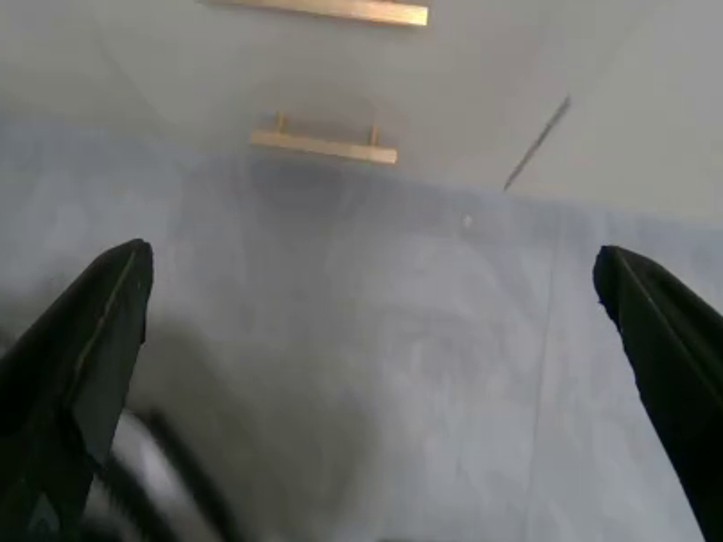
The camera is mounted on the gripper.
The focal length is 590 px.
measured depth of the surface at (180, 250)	0.749 m
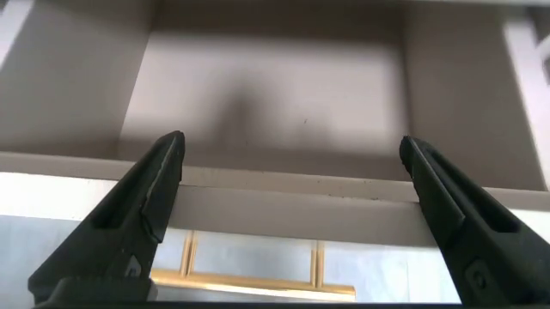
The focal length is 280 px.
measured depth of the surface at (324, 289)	0.549 m
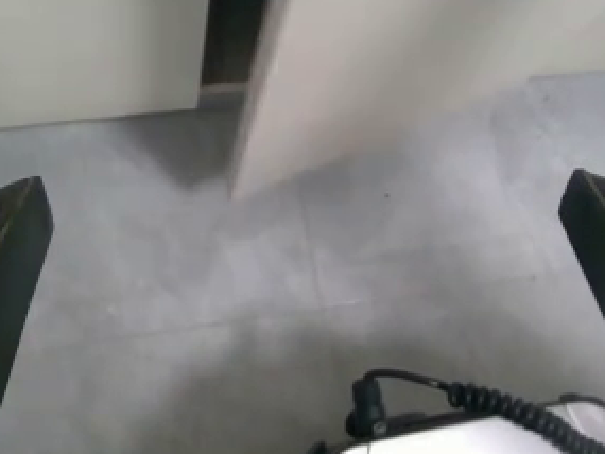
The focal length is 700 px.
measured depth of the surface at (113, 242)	0.772 m
